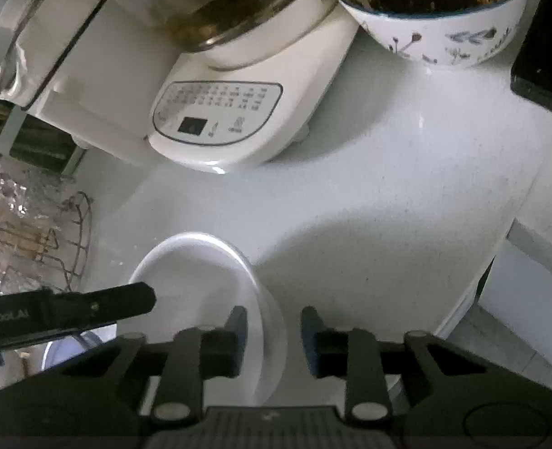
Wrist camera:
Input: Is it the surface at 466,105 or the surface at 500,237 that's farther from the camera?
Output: the surface at 466,105
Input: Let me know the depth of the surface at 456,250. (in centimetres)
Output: 15.1 cm
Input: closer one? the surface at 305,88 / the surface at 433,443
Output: the surface at 433,443
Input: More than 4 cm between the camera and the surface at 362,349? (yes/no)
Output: yes
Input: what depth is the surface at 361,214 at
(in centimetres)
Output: 18.5 cm
